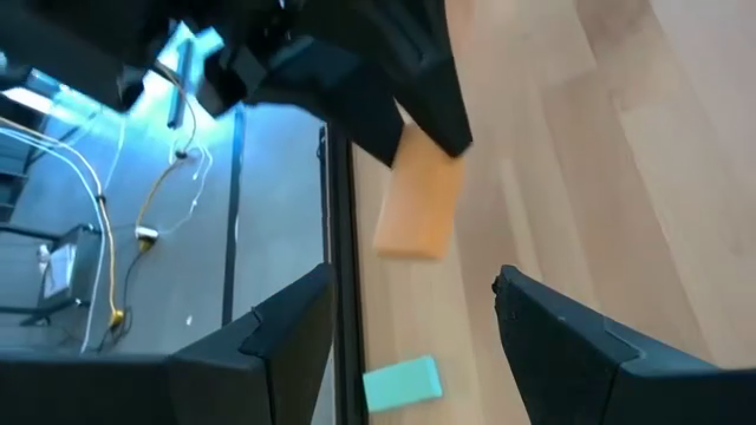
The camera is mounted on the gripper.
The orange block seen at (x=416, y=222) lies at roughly 5.9 inches from the camera.
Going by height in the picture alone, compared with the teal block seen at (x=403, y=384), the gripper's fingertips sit higher.
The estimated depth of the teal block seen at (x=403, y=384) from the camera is 11.8 inches.
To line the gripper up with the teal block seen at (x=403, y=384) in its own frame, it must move 6.7 inches down.
